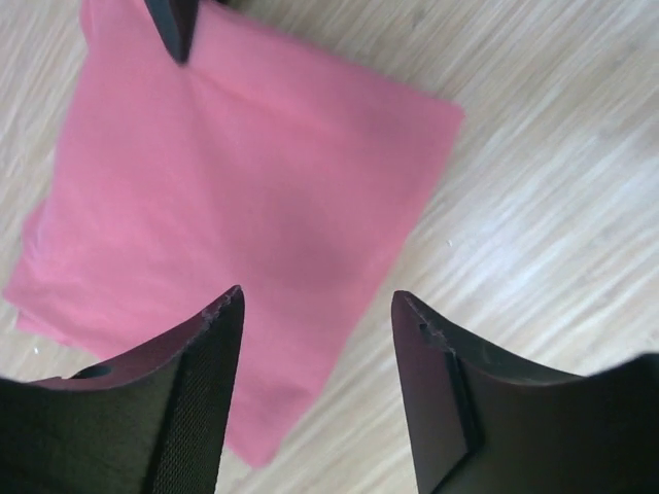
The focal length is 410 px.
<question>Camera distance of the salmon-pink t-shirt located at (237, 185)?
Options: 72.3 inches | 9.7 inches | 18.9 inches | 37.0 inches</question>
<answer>9.7 inches</answer>
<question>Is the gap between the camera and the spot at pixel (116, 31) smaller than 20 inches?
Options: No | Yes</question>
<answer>Yes</answer>
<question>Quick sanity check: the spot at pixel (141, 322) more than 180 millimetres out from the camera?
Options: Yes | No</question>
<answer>Yes</answer>
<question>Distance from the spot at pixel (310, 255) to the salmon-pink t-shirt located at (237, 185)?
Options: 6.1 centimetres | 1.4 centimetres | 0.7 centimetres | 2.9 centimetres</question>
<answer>6.1 centimetres</answer>
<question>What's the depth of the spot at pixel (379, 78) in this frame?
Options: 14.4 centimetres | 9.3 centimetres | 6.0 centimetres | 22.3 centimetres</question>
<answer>22.3 centimetres</answer>
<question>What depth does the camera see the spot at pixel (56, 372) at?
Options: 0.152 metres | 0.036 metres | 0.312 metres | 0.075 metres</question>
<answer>0.312 metres</answer>
